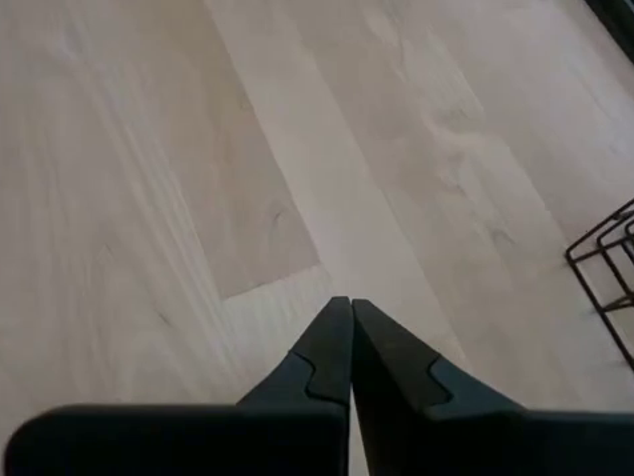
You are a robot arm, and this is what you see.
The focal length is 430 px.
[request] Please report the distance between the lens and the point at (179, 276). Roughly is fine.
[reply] 0.18 metres
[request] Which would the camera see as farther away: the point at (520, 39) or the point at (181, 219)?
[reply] The point at (520, 39)
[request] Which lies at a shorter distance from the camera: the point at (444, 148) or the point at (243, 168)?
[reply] The point at (243, 168)
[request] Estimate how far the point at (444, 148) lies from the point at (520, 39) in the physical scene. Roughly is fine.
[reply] 0.13 metres
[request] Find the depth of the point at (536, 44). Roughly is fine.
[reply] 0.31 metres
